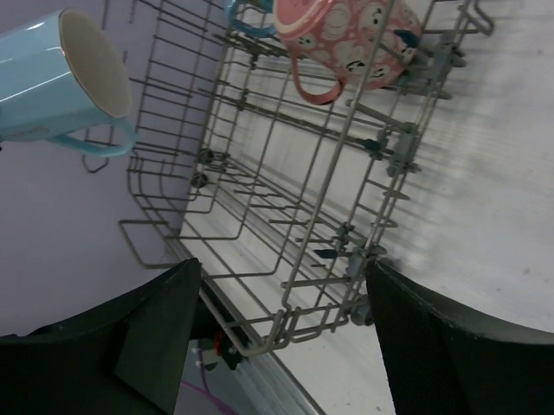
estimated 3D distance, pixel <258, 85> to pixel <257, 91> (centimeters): 1.0
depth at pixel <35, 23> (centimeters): 22.7
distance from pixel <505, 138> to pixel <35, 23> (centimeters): 37.5
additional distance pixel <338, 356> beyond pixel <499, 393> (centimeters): 35.8
